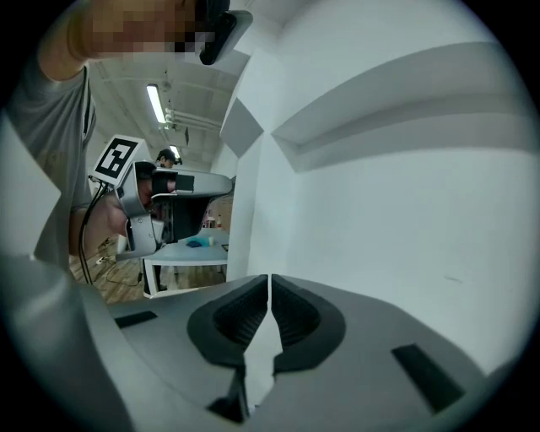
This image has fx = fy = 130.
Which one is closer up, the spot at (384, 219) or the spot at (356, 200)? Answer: the spot at (384, 219)
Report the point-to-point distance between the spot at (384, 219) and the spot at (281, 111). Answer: approx. 50.6 centimeters
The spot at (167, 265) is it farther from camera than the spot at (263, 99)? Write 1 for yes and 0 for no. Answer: 1
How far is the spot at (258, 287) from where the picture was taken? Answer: approx. 9.3 centimeters
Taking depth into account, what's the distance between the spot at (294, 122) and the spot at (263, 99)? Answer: approx. 23.0 centimeters
